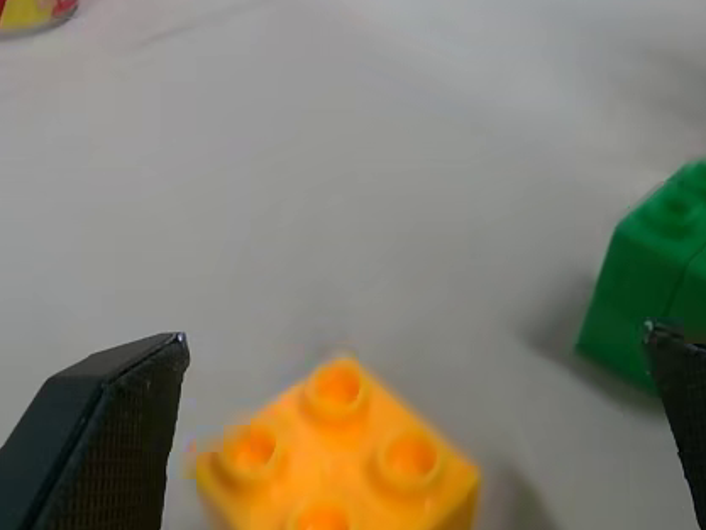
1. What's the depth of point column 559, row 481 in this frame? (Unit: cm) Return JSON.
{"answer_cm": 13}
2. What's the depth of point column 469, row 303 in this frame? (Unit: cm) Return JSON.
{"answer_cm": 17}
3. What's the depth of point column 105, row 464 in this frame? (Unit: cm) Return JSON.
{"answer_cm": 7}
